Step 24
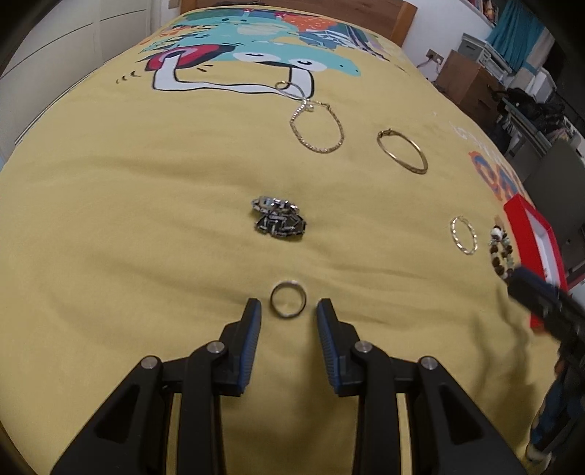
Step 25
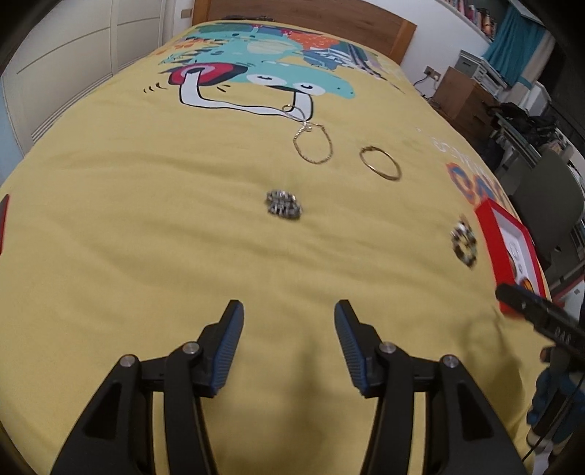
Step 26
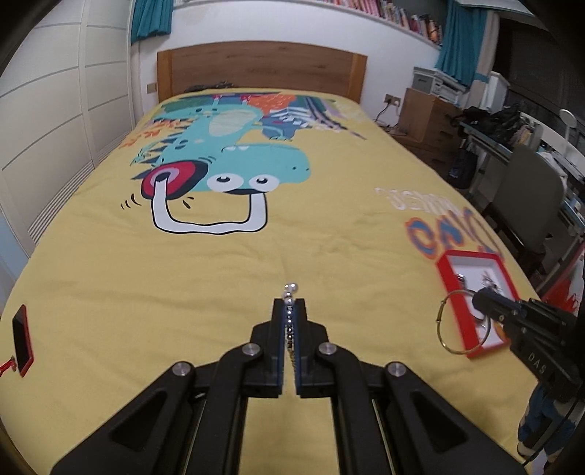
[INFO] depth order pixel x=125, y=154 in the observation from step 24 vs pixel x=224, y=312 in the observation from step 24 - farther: Pixel x=125, y=154 in the observation from step 24.
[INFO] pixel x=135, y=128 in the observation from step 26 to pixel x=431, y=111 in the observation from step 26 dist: 202cm.
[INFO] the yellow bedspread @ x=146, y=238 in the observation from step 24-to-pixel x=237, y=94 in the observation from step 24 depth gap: 9cm.
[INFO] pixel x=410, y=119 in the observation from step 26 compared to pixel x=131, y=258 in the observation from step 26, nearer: Pixel x=131, y=258 in the observation from step 26.
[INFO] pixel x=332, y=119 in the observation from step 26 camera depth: 104cm.
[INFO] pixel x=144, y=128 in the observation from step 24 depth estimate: 17cm.
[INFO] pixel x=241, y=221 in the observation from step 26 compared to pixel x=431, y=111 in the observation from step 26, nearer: Pixel x=241, y=221 in the observation from step 26.
